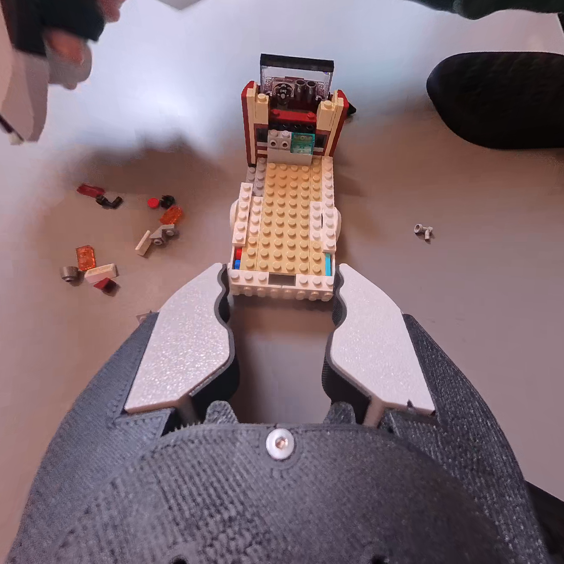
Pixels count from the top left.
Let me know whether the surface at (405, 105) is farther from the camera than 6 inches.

yes

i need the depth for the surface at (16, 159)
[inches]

roughly 7.3 inches

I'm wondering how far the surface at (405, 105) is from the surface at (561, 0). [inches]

roughly 4.4 inches

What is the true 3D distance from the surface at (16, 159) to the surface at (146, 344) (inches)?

roughly 9.0 inches

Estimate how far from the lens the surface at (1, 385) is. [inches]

roughly 5.0 inches

